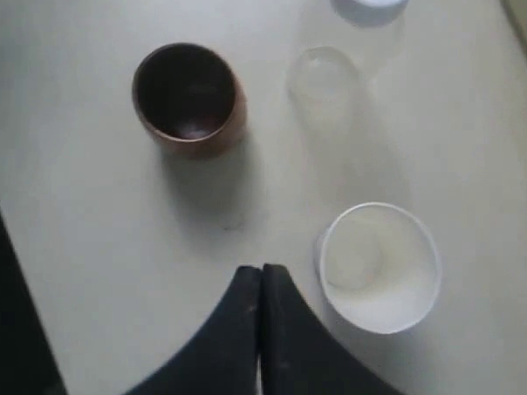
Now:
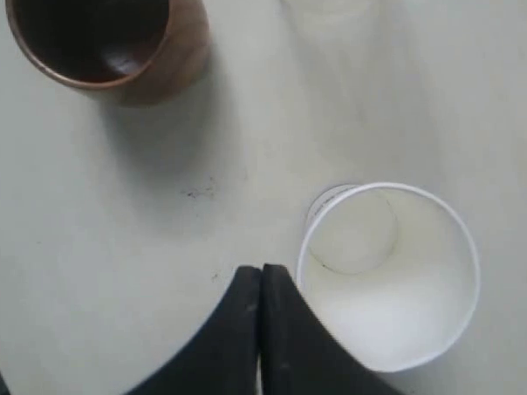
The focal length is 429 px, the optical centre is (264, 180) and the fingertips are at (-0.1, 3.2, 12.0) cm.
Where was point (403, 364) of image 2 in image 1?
[391, 330]
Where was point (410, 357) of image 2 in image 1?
[396, 327]
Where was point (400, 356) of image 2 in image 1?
[388, 327]
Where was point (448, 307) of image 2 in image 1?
[420, 294]
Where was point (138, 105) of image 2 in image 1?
[200, 158]
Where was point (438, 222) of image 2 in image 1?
[407, 233]
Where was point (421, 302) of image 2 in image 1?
[401, 297]
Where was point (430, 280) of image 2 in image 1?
[406, 281]
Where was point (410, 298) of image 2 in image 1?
[393, 297]
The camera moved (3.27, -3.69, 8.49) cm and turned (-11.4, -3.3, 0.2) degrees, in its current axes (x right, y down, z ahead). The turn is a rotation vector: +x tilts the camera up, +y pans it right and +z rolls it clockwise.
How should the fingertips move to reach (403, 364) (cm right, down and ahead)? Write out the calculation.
Match in image 1: (391, 330)
Lens distortion: small
Corrected for the turn = (391, 330) rotated by (11.4, 3.3, -0.2) degrees = (412, 241)
Shift in y = 241 - 364 = -123 px
Pixels from centre = 241 - 180 = 61 px
Depth = (focal length × move down - pixels from centre × move ahead) / shift = (429 × (-3.69) - 61 × 8.49) / (-123) = (-1583.01 - 517.89) / (-123) = -2100.9 / (-123) = 17.1 cm
Right of the camera = (x - centre x) × depth / focal length = (403 - 264) × 17.1 / 429 = 5.5 cm
Down from the camera = (y - centre y) × depth / focal length = (364 - 180) × 17.1 / 429 = 7.3 cm
Offset = (right, down, depth) - fingertips = (5.5, 7.3, 17.1) - (-0.1, 3.2, 12.0) = (5.6, 4.1, 5.1) cm
Between the fingers? no
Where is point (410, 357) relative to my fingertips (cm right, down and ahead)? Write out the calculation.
Match in image 1: (396, 327)
Lens distortion: small
Corrected for the turn = (396, 327) rotated by (11.4, 3.3, -0.2) degrees = (417, 238)
Shift in y = 238 - 357 = -119 px
Pixels from centre = 238 - 180 = 58 px
Depth = (focal length × move down - pixels from centre × move ahead) / shift = (429 × (-3.69) - 58 × 8.49) / (-119) = (-1583.01 - 492.42) / (-119) = -2075.43 / (-119) = 17.4 cm
Right of the camera = (x - centre x) × depth / focal length = (410 - 264) × 17.4 / 429 = 5.9 cm
Down from the camera = (y - centre y) × depth / focal length = (357 - 180) × 17.4 / 429 = 7.2 cm
Offset = (right, down, depth) - fingertips = (5.9, 7.2, 17.4) - (-0.1, 3.2, 12.0) = (6.0, 4.0, 5.4) cm
Between the fingers? no
